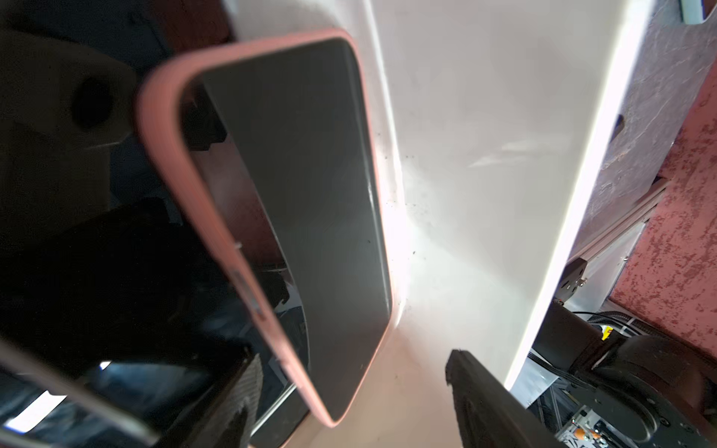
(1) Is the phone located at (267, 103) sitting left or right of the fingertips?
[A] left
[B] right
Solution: A
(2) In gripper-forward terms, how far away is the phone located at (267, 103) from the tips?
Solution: 0.008 m.
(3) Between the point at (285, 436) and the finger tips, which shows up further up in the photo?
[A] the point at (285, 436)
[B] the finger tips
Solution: B
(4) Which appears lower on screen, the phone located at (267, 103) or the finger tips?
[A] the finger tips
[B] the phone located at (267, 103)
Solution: A
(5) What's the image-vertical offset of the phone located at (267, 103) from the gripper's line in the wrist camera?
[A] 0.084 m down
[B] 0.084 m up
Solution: B
